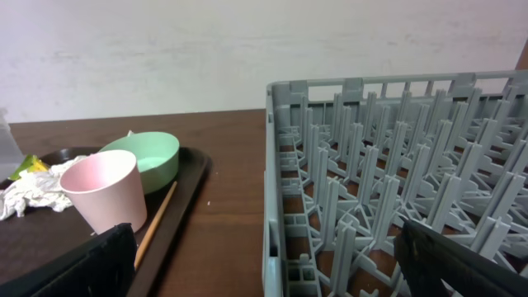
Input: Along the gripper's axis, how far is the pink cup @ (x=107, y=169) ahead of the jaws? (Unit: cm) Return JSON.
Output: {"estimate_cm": 20.2}
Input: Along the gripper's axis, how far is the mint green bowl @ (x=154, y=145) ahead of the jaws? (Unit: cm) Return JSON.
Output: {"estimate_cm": 32.3}
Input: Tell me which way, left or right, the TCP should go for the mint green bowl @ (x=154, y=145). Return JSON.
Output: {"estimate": "left"}
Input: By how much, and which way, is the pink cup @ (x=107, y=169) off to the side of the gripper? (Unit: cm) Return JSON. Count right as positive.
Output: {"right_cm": -18.3}
